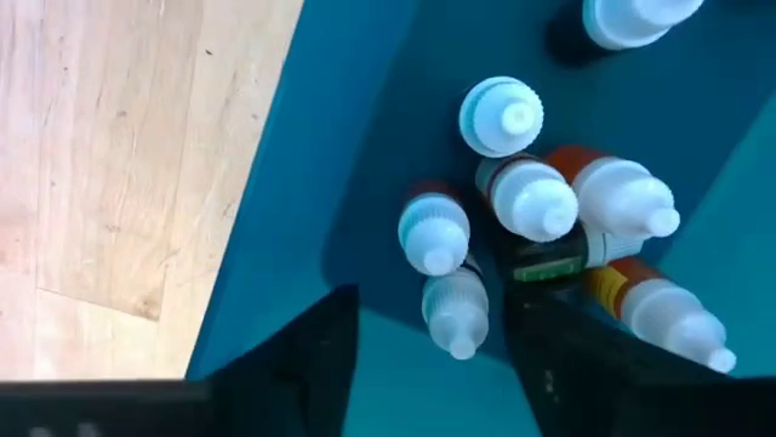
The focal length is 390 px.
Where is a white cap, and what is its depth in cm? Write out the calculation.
Pixel: (455, 312)
Edges: (427, 325), (488, 304)
Apparent span = sqrt((488 - 427)^2 + (325 - 304)^2) = 65 px
Real span ≈ 1.6 cm
Depth = focal length * real span / apparent span = 390 * 1.6 / 65 = 9.6 cm
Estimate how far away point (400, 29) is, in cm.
10.9
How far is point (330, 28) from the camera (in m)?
0.112
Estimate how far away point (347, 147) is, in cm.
12.0
